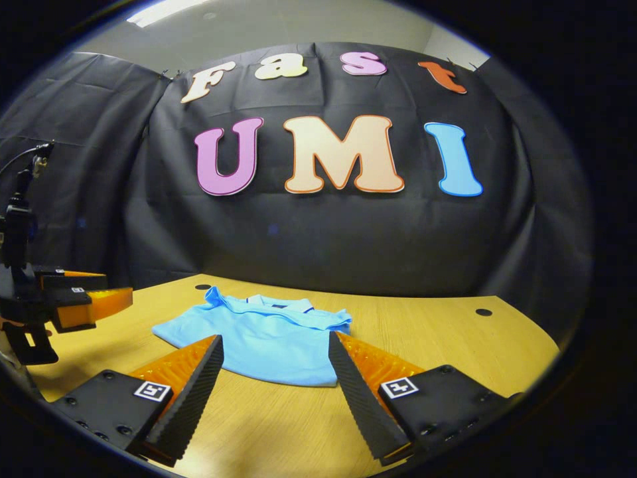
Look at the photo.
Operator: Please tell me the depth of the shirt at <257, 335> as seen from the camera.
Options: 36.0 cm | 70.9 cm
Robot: 36.0 cm
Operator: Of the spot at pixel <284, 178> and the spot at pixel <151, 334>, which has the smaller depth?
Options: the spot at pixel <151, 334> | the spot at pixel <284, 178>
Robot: the spot at pixel <151, 334>
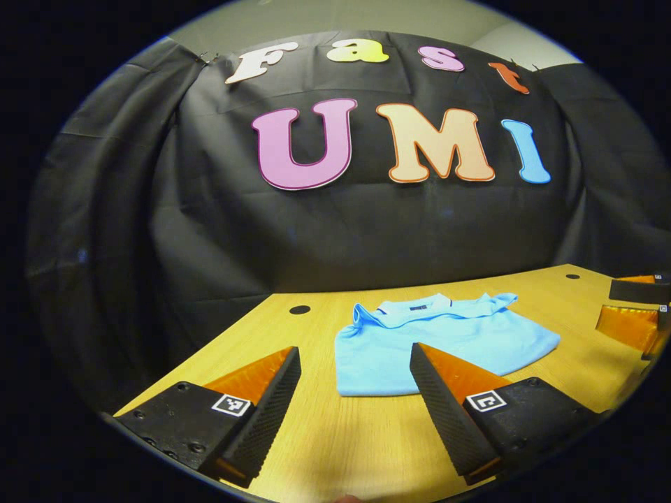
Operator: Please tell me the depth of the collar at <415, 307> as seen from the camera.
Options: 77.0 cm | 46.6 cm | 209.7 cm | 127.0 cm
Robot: 46.6 cm
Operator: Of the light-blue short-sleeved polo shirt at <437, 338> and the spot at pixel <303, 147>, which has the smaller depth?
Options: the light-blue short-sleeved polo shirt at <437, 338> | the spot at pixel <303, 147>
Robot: the light-blue short-sleeved polo shirt at <437, 338>
